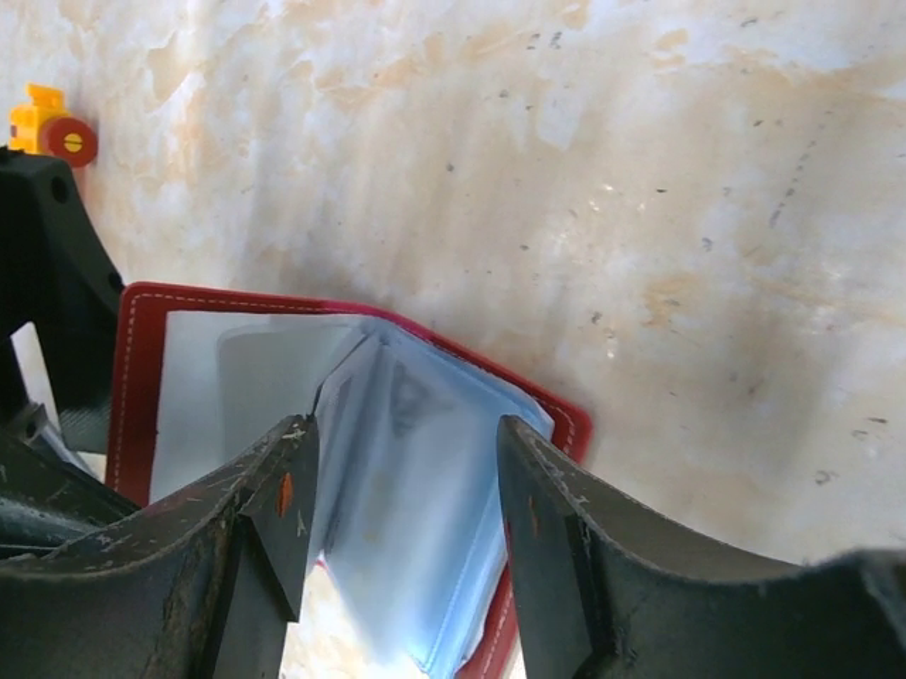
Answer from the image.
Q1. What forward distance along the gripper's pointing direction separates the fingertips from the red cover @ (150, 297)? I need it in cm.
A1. Approx. 4.1 cm

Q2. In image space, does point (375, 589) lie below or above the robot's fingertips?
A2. Below

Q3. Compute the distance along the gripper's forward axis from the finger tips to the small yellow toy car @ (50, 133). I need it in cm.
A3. Approx. 22.1 cm

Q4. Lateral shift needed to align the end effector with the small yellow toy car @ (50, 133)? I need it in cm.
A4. 19.7 cm left

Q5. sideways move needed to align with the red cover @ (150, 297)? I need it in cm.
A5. 7.2 cm left

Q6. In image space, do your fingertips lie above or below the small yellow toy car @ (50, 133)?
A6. Below

